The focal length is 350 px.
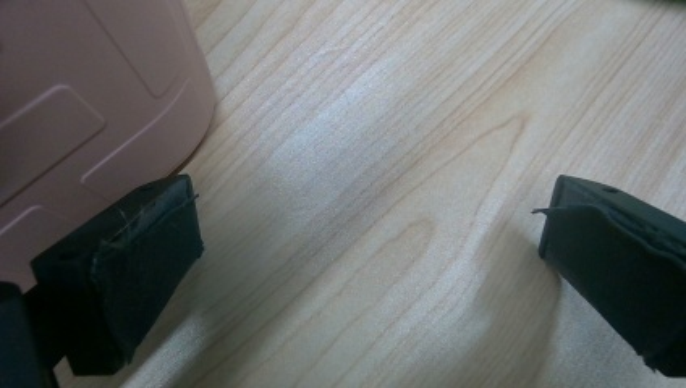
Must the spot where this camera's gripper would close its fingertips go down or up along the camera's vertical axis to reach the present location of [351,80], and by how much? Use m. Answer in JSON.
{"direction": "up", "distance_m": 0.041}

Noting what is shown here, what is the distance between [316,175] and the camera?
0.345ft

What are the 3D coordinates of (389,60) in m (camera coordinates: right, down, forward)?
(0.016, -0.046, 0.122)

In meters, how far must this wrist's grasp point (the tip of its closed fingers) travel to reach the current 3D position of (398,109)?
0.031

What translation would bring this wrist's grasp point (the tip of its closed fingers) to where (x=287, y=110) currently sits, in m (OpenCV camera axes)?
(-0.028, -0.029, 0.002)

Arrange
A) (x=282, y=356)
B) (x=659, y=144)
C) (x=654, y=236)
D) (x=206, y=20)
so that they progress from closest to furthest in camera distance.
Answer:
1. (x=654, y=236)
2. (x=282, y=356)
3. (x=659, y=144)
4. (x=206, y=20)

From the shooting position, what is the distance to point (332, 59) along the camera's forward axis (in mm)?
122

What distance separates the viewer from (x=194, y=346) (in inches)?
3.46

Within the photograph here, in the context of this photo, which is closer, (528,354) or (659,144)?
(528,354)

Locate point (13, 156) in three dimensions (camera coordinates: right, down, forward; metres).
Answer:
(-0.060, -0.007, 0.064)

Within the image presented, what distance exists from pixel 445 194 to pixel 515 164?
0.025 metres

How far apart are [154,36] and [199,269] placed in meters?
0.058

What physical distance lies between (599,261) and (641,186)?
0.054m

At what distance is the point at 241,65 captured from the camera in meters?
0.121

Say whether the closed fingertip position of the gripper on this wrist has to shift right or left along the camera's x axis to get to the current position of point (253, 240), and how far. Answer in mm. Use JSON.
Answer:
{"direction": "left", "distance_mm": 35}

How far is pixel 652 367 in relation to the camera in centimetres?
6.1

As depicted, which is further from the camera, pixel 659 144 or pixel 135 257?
pixel 659 144

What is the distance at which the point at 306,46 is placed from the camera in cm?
12.4

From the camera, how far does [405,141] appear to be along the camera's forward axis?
110 millimetres

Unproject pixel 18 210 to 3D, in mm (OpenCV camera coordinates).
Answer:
(-61, 3, 66)

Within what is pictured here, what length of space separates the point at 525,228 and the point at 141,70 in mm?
105

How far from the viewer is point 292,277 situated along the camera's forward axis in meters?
0.094

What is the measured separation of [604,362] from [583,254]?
3.6 cm

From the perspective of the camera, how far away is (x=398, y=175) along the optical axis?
0.105m

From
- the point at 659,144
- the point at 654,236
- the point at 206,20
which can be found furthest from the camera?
the point at 206,20

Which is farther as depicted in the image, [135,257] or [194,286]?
[194,286]

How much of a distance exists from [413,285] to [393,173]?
3.3 cm
